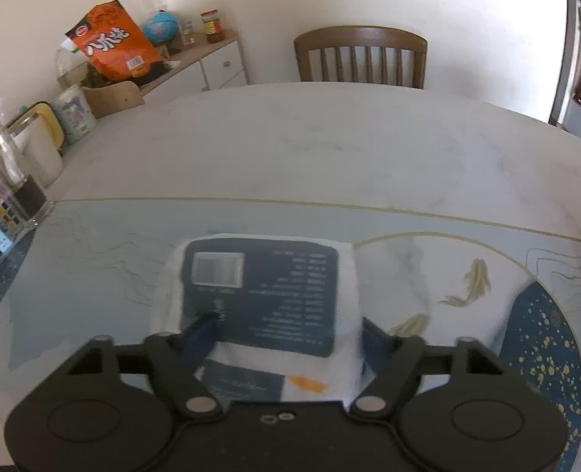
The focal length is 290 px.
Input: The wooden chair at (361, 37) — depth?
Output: 30.2 inches.
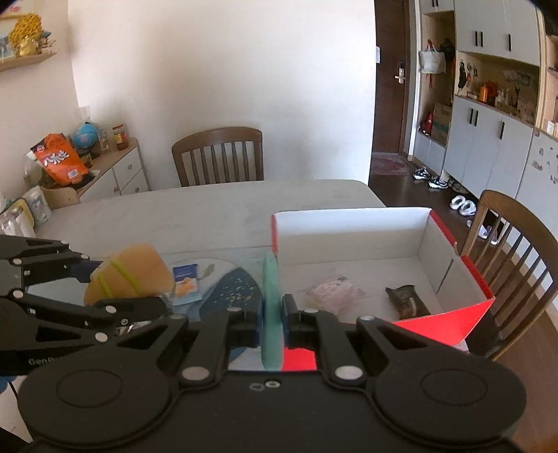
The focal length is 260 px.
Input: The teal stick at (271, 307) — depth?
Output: 5.2 inches.
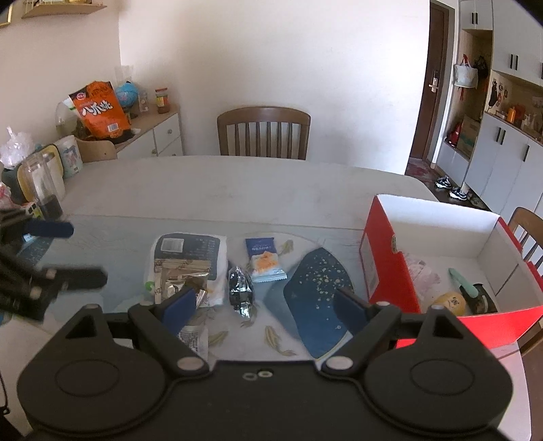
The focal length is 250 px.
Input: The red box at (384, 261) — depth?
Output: 11.4 inches.
